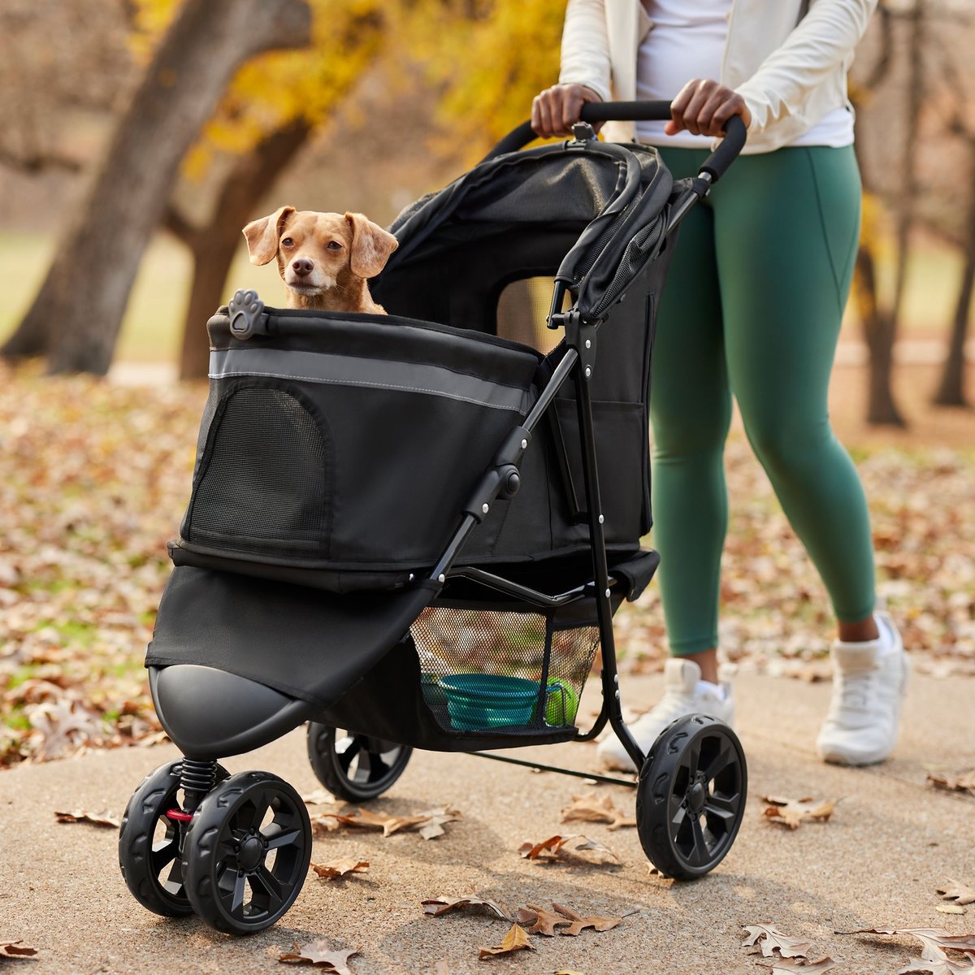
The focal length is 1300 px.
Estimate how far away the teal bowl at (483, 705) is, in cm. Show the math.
Opposite edges: (439, 685), (539, 685)
True span ≈ 20.9 cm
Span in pixels = 539 − 439 = 100 px
Depth = focal length × true span ÷ span in pixels = 1300 × 20.9 ÷ 100 = 271.7 cm
